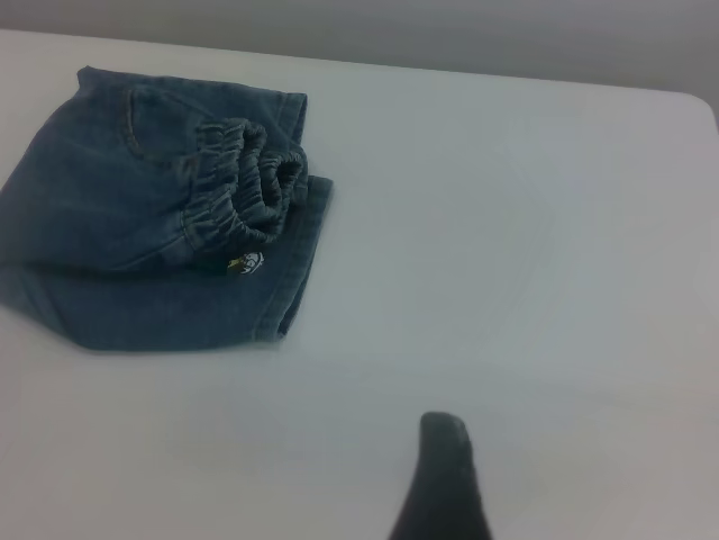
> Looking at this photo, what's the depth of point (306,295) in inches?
20.9 inches.
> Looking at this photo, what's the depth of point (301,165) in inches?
22.6 inches.
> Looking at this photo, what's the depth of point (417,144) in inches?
26.1 inches.
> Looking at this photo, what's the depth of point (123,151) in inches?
21.7 inches.
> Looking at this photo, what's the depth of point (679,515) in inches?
16.7 inches.
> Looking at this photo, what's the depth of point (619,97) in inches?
27.7 inches.
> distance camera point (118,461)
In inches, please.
17.4 inches.
